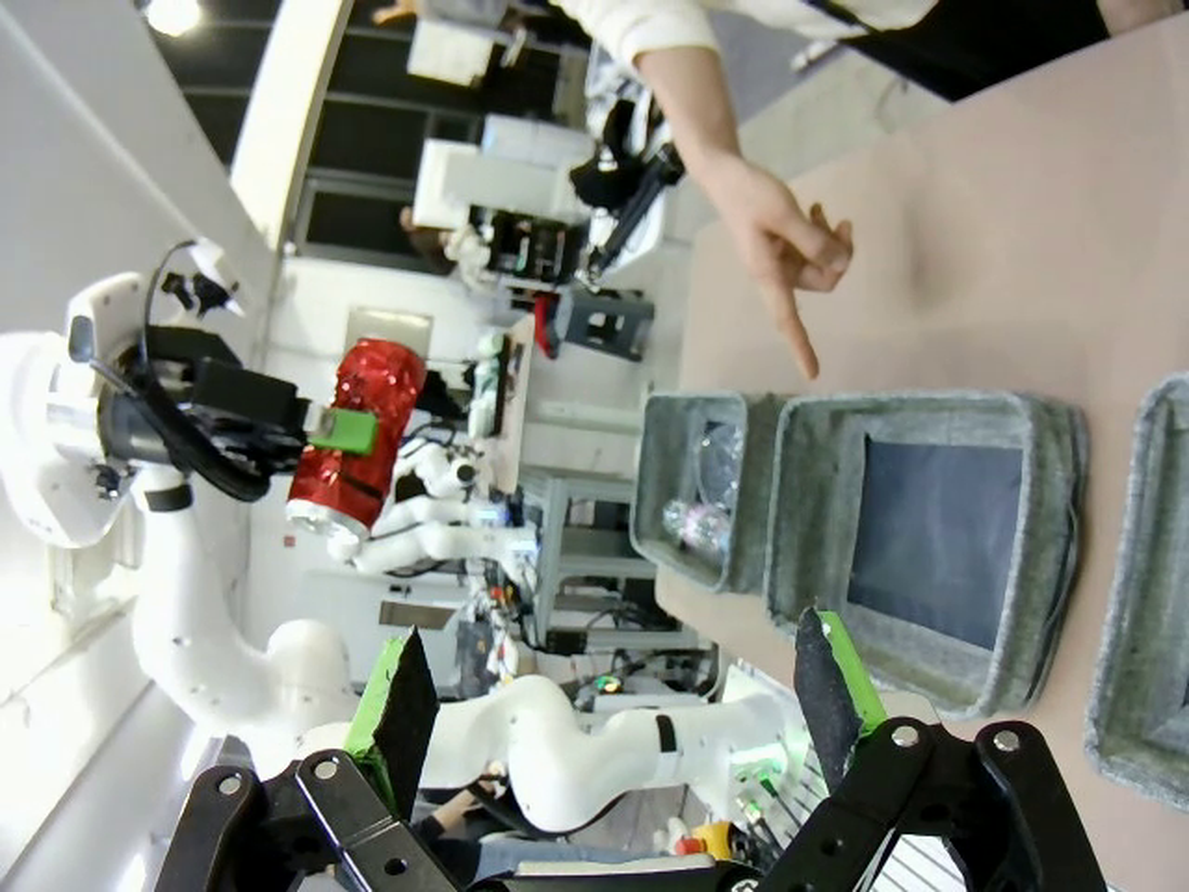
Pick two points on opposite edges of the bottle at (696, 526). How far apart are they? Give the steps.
Actual span ≈ 5.7 cm
Edges: (691, 547), (702, 504)
Span in the image = √((702 - 691)² + (547 - 504)²) = 44 px
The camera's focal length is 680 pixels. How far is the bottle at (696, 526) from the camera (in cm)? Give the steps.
Depth = focal length · actual span / span in the image = 680 · 5.7 / 44 = 88.1 cm
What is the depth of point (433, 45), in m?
4.78
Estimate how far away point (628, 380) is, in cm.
412.3
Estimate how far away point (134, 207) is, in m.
2.50
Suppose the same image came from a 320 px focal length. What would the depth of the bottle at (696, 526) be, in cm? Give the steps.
Depth = focal length · actual span / span in the image = 320 · 5.7 / 44 = 41.5 cm
